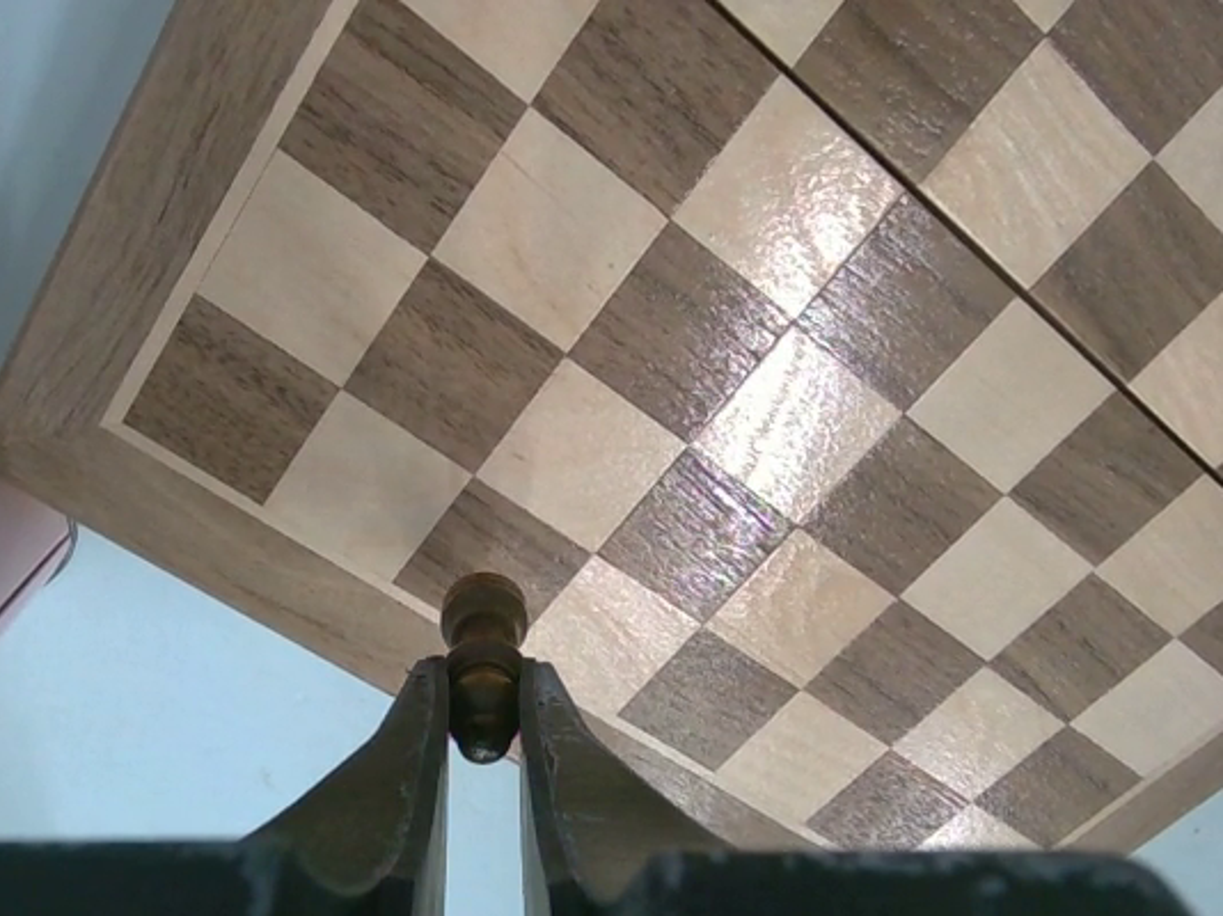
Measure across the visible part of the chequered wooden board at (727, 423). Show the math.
Real size ≈ 20.1 cm
Edge pixels: (122, 423), (1155, 423)
Size in pixels = 1155 - 122 = 1033 px
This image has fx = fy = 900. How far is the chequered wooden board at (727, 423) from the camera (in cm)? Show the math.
Depth = focal length × real size / size in pixels = 900 × 20.1 / 1033 = 17.5 cm
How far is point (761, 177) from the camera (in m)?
0.152
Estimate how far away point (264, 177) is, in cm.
14.9
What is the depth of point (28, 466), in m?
0.172
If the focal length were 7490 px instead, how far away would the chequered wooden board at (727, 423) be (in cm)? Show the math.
Depth = focal length × real size / size in pixels = 7490 × 20.1 / 1033 = 145.7 cm
